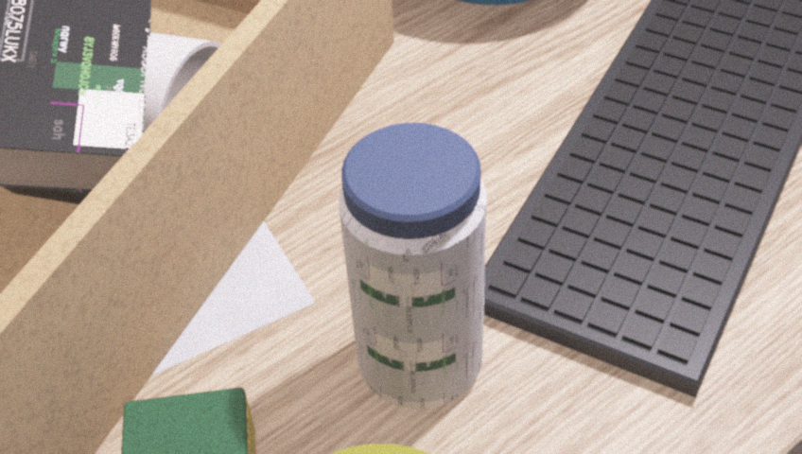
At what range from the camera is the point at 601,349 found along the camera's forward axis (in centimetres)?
56.0

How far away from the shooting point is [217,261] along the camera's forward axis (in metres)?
0.606

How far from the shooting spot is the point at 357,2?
2.229 feet

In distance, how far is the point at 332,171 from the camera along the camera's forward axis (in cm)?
67.3

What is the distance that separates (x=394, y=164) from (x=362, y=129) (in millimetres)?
234

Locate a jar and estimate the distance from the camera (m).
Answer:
[415,261], 0.463 m

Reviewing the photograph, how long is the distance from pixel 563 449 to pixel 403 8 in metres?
0.373

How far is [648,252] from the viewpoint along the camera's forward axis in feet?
1.956

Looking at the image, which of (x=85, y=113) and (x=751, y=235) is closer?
(x=85, y=113)

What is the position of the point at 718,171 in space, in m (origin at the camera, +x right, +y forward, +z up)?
(0.186, 0.635, 0.032)

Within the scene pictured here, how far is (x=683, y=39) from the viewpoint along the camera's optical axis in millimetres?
719

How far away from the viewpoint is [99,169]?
1.824 ft

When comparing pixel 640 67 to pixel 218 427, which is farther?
pixel 640 67

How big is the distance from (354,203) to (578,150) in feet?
0.771

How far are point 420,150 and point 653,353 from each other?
17.6cm

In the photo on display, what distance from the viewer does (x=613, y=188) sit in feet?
2.066

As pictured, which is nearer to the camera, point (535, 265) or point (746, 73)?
point (535, 265)

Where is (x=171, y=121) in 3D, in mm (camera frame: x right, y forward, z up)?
(-112, 530, 52)
